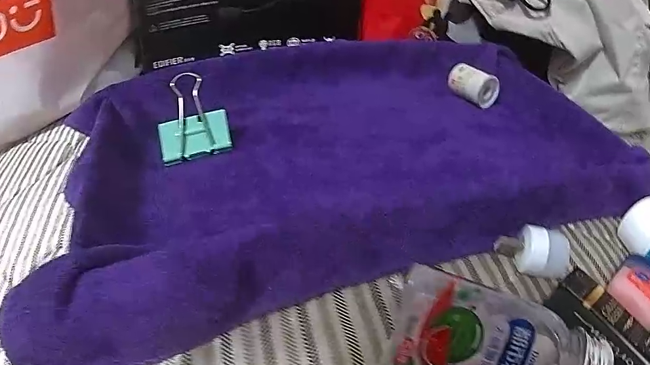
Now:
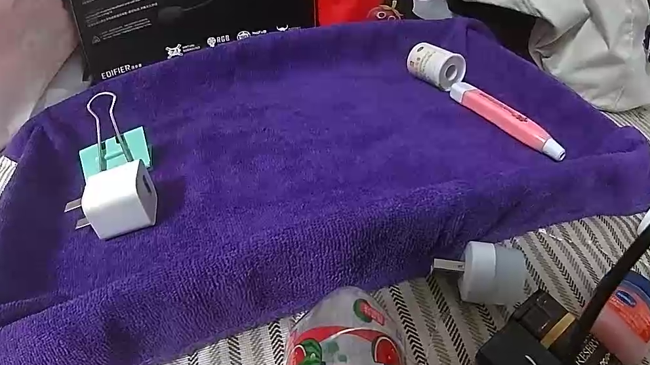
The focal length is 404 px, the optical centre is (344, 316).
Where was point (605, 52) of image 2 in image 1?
[615, 82]
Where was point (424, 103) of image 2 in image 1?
[467, 116]
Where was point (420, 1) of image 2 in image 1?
[454, 26]
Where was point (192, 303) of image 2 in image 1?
[317, 252]
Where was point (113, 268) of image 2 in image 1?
[209, 226]
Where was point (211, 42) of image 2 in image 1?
[263, 45]
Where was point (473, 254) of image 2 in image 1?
[531, 235]
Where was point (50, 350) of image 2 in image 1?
[175, 284]
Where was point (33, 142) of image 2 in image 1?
[105, 112]
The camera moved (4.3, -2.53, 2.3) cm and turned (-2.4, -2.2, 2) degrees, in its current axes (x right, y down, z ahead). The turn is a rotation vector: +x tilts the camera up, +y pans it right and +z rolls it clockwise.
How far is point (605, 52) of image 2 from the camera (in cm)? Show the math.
In image 1: (615, 82)
Lens distortion: too large to triangulate
Depth by eye ~ 21.3 cm
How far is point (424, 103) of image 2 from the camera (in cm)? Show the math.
In image 1: (467, 116)
Lens distortion: too large to triangulate
Depth by eye ~ 23.0 cm
